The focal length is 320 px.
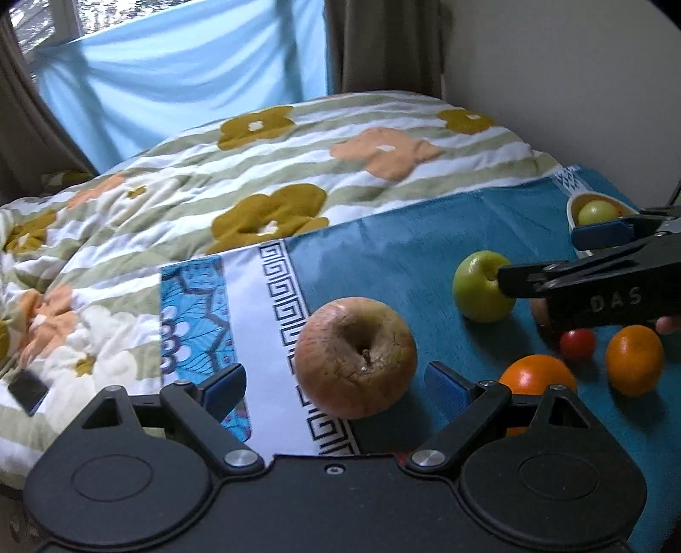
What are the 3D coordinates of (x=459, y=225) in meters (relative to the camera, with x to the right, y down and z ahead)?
(0.129, -0.073, 0.308)

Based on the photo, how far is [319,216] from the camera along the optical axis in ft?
2.059

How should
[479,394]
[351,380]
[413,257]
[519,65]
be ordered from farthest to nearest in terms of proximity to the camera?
[519,65] → [413,257] → [351,380] → [479,394]

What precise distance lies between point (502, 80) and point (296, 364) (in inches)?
51.98

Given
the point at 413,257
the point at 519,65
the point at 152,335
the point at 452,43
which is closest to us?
the point at 413,257

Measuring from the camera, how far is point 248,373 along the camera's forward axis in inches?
8.73

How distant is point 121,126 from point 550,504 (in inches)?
64.38

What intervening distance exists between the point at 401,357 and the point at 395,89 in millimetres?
1509

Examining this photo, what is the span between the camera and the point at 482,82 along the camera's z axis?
1000mm

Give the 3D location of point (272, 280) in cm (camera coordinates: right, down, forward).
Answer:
(-5.6, -1.4, 27.8)

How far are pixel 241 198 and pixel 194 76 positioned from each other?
89.9cm

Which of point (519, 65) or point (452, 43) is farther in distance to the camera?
point (452, 43)

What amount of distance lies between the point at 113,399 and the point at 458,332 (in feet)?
0.743

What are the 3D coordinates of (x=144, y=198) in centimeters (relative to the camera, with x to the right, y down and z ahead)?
(-53.2, -27.0, 73.7)

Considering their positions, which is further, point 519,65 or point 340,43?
point 340,43

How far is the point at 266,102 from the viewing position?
126.6 centimetres

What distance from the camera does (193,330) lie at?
9.78 inches

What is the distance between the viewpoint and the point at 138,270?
0.598 m

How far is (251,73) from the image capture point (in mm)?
1137

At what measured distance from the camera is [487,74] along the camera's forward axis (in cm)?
94.2

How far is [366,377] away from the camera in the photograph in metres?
0.158

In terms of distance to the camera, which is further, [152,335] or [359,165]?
[359,165]

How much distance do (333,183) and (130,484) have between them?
717 mm
